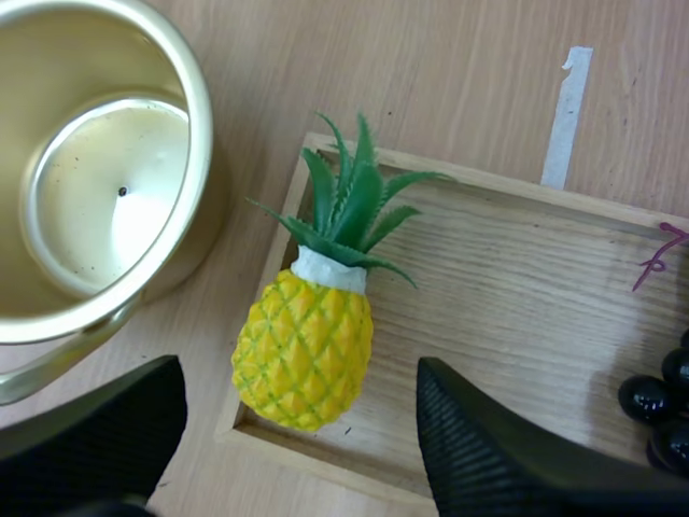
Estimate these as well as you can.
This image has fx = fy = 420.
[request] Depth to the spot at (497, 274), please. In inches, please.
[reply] 8.2 in
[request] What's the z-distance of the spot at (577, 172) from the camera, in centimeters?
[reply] 21.9 cm
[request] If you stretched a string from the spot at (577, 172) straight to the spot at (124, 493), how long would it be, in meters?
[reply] 0.235 m
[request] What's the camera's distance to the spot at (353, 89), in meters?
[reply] 0.242 m
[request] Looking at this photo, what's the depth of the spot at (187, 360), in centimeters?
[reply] 23.1 cm
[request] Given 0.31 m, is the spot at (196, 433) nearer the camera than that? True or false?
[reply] true
